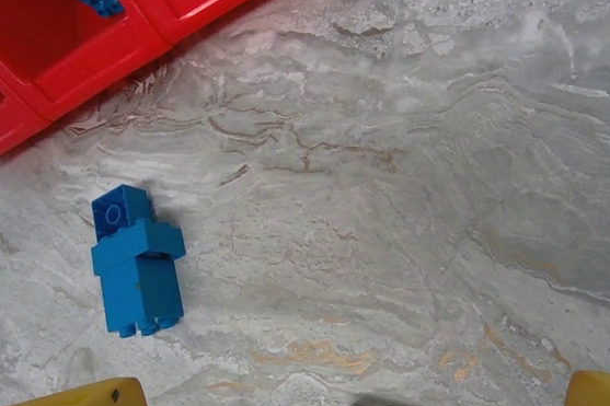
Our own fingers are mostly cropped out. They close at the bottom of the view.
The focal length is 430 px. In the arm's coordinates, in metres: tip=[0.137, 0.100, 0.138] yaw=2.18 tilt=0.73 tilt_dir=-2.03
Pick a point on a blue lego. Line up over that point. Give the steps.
Blue lego: at (137, 250)
Spot straight below the gripper: (459, 350)
Error right in the image ≈ -0.182 m
Error up in the image ≈ 0.059 m
Image right, in the arm's axes = (cos(yaw), sin(yaw)) = (cos(2.18), sin(2.18)) = (-0.572, 0.820)
Image up, in the arm's axes = (-sin(yaw), cos(yaw)) = (-0.820, -0.572)
Move = error right × image right + error up × image up = -0.182 × (-0.572, 0.820) + 0.059 × (-0.820, -0.572) = (0.056, -0.183) m
New position = tip + move = (0.137, 0.100) + (0.056, -0.183) = (0.193, -0.083) m
Length of the move = √(0.056² + (-0.183)²) = 0.191 m
Already lined up (within 0.02 m)? 0.191 ≥ 0.02, so no
